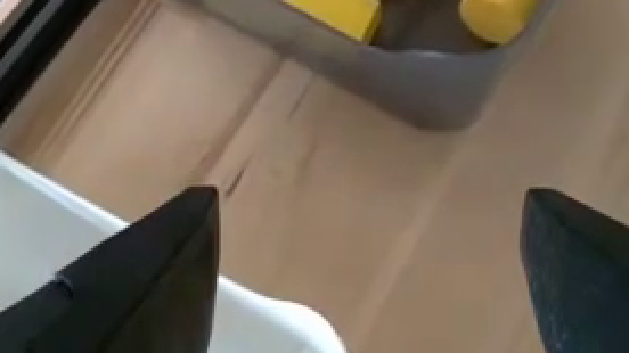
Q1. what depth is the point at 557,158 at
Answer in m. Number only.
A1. 0.293

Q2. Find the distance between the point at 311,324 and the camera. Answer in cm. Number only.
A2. 20.8

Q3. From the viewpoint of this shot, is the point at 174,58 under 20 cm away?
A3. no

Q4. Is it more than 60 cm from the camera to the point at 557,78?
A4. no

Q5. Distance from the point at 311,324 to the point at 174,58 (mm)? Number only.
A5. 163

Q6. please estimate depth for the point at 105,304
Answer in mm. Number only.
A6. 70

